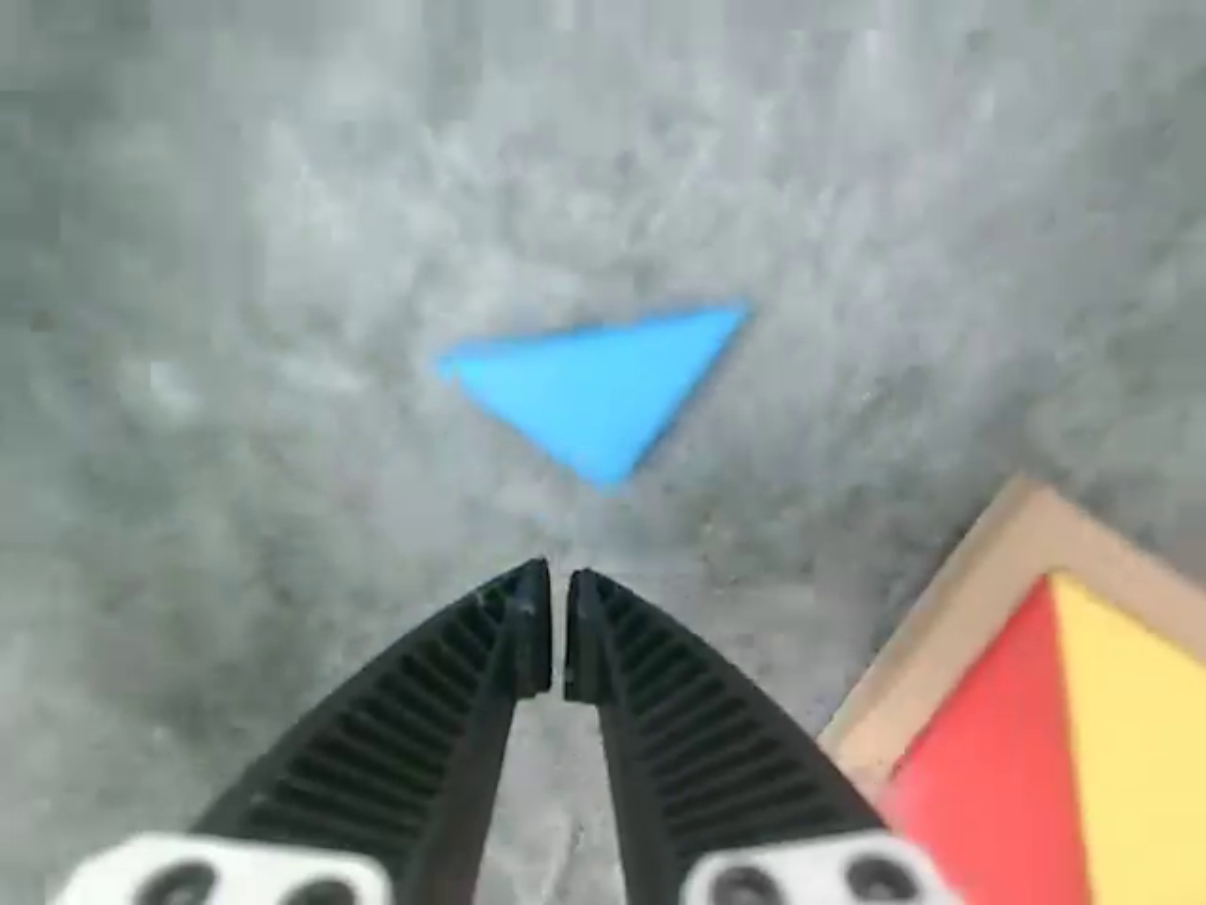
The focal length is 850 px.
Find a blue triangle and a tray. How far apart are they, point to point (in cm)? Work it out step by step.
Blue triangle: pixel (594, 385), depth ≈ 13.9 cm
Tray: pixel (926, 625), depth ≈ 14.4 cm
Difference across the image ≈ 6.9 cm
Depth difference = 14.4 − 13.9 = 0.5 cm
Distance = √(difference across the image² + depth difference²) = √(6.9² + 0.5²) = 6.9 cm
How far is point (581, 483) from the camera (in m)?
0.145
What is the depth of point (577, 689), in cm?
11.6
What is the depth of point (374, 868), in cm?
7.3
